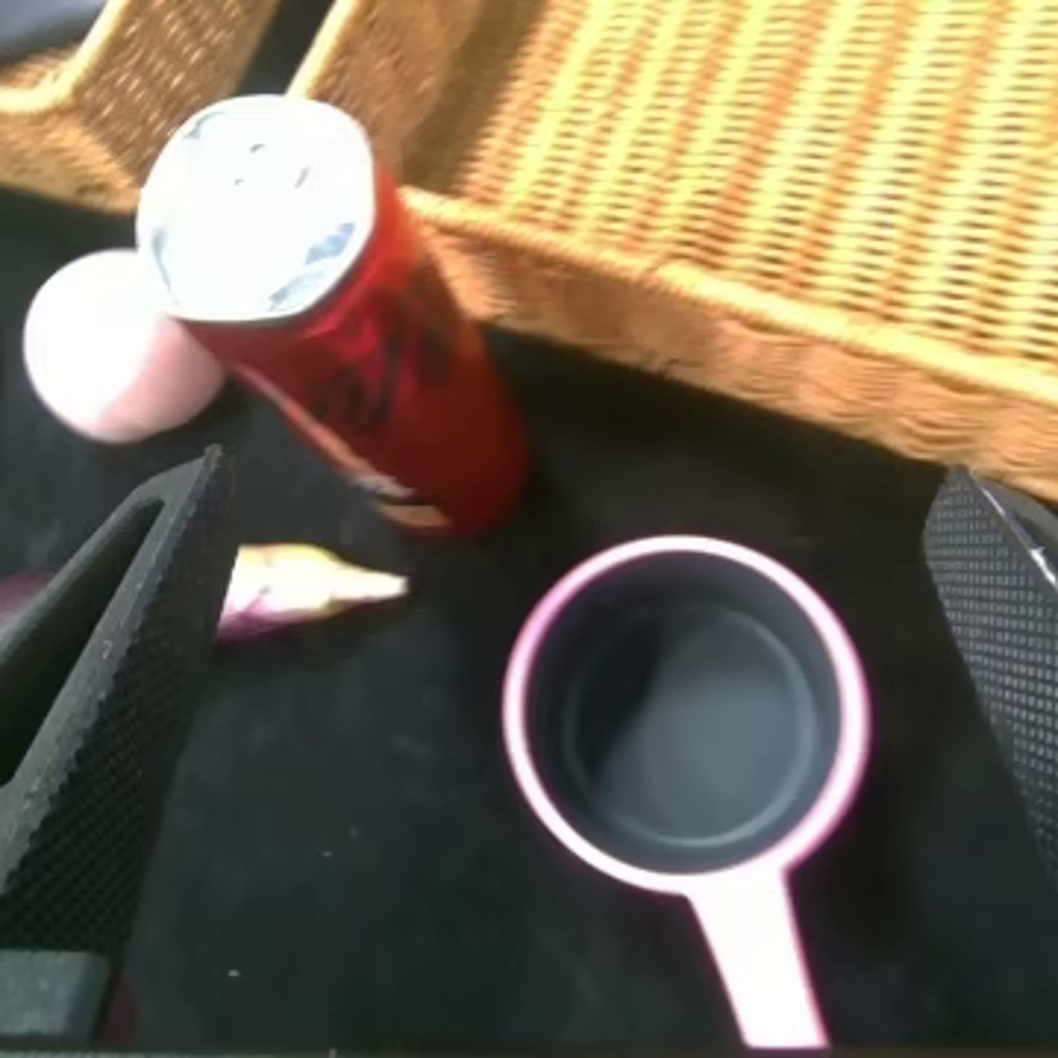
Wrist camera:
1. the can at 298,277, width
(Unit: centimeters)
Around 4.9 centimeters, I'd say.
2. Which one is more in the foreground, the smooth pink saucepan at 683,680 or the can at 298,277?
The can is nearer.
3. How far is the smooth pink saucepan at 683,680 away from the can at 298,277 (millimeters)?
They're about 169 millimeters apart.
